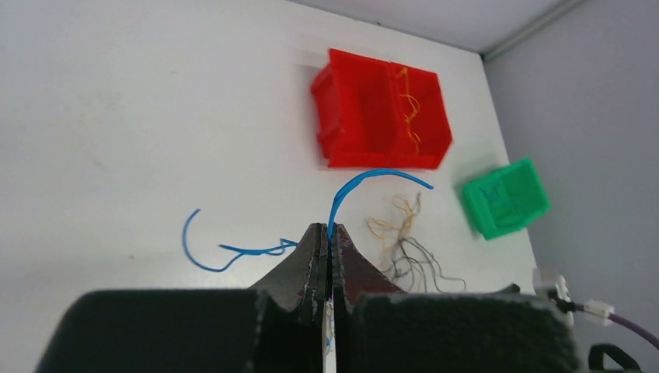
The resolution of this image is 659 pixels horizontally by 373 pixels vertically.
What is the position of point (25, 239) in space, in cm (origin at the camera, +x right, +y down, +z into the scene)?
(-33.1, 5.3, 35.5)

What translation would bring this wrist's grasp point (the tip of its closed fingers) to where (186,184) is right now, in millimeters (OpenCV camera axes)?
(-196, -26, 298)

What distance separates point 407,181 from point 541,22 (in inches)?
21.93

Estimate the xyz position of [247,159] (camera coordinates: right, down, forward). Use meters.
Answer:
(-0.129, -0.045, 0.499)

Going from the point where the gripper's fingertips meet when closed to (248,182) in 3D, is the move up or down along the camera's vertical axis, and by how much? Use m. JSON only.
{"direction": "up", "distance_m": 0.030}

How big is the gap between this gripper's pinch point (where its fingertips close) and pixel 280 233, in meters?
0.356

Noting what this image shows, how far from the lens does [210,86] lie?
0.504 m

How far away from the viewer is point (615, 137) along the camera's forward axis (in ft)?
2.308

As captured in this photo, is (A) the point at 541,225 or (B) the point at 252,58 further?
(A) the point at 541,225

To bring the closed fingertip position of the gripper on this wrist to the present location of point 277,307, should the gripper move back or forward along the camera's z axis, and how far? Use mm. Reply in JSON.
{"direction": "back", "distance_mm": 109}

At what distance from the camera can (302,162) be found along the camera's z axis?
1.783 ft

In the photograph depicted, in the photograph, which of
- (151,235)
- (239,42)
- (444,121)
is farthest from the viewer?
(444,121)

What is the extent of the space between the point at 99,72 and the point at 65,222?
7.87 inches

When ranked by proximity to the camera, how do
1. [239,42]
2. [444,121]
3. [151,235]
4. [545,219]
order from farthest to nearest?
[545,219] → [444,121] → [239,42] → [151,235]

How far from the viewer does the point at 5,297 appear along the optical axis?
33.7 centimetres

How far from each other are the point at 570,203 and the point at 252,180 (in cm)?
73.6

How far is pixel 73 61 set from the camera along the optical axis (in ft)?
1.390

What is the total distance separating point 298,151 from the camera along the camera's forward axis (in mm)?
545

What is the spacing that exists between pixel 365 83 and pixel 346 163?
166 millimetres

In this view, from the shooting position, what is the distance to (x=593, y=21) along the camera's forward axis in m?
0.731

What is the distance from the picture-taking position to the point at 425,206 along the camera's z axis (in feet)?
2.138

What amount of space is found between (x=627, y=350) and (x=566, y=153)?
442mm

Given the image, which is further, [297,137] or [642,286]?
[642,286]

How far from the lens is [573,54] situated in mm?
765

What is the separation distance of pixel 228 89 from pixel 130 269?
288 mm

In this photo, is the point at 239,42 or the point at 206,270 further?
the point at 239,42

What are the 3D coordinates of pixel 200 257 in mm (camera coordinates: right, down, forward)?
(-173, 87, 432)
